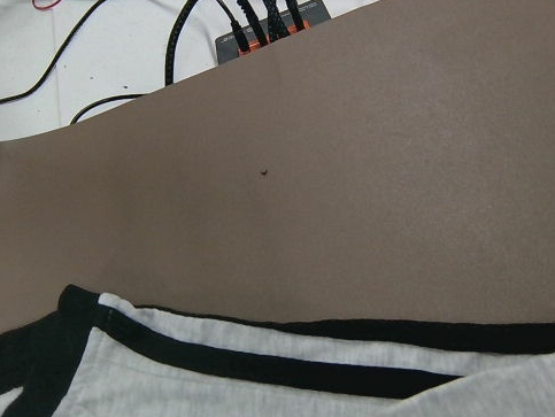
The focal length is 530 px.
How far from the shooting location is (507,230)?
0.742 feet

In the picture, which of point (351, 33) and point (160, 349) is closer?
point (160, 349)

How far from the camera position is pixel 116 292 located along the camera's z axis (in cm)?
26.5

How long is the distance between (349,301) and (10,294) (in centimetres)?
17.6

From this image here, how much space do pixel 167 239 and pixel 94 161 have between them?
0.072 m

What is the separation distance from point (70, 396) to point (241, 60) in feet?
0.639

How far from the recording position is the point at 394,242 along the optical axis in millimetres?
238

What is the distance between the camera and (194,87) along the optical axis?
30.6 centimetres

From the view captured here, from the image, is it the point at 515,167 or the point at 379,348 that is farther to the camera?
the point at 515,167

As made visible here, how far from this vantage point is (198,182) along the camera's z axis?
279 mm

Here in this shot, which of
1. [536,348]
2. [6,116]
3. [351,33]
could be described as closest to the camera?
[536,348]

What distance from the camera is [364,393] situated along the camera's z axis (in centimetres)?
21.0

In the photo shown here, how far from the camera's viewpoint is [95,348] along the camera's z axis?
0.248 meters

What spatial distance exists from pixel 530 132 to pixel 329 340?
0.433 ft

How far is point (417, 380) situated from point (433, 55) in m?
0.162

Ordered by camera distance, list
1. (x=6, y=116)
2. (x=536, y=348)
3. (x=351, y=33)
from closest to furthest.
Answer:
(x=536, y=348), (x=351, y=33), (x=6, y=116)

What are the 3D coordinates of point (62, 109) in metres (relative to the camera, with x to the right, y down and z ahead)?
(-0.192, -0.089, 0.479)

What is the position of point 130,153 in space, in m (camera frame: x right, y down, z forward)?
(-0.082, -0.031, 0.298)

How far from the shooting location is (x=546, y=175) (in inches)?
9.09

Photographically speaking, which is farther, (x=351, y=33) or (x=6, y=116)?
(x=6, y=116)

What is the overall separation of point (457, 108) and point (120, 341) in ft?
0.636

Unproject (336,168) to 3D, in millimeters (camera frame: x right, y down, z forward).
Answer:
(29, -20, 261)

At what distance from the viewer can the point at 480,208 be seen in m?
0.233
